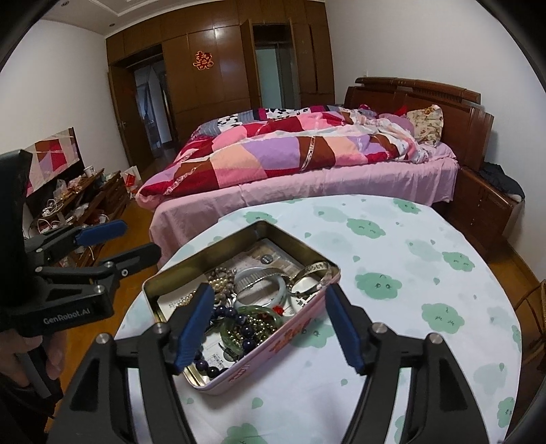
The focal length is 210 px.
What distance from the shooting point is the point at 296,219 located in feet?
1.24

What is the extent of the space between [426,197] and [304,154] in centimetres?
85.1

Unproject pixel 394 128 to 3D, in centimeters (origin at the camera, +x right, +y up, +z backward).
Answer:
(86.6, 70.8, -108.7)

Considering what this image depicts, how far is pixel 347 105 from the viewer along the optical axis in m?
2.27

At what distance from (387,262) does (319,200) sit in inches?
7.60

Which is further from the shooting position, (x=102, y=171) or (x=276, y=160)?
(x=102, y=171)

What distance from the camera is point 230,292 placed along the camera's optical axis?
0.24 metres

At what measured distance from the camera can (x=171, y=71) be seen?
2177 mm

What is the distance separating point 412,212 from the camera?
13.51 inches

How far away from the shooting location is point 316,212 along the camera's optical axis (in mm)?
385

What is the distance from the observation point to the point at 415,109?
124.4 centimetres

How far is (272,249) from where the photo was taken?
1.055 feet

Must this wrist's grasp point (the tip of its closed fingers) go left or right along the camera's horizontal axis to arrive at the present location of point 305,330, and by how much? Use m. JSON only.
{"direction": "right", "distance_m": 0.043}

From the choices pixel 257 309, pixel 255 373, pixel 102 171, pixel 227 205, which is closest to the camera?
pixel 255 373

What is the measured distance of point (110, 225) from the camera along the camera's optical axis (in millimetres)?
169

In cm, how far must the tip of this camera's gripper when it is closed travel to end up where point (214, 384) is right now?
10.4

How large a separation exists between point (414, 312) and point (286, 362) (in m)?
0.17

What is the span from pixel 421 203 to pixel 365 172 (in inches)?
19.77

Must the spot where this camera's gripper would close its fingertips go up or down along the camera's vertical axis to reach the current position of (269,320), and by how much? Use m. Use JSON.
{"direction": "down", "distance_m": 0.056}

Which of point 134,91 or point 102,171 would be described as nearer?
point 102,171

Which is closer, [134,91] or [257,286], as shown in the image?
[257,286]

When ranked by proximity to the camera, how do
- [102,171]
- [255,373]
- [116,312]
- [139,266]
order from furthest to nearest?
[102,171] > [116,312] > [255,373] > [139,266]

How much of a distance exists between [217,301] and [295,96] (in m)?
3.44

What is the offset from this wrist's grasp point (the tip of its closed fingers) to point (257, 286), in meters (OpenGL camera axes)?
(-0.013, -0.034, -0.142)

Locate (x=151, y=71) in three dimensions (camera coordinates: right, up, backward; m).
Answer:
(-2.336, 3.284, -2.788)

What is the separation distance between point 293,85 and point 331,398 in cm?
357.9

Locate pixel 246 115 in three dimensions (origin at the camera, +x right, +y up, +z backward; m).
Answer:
(-0.197, 1.163, -1.827)
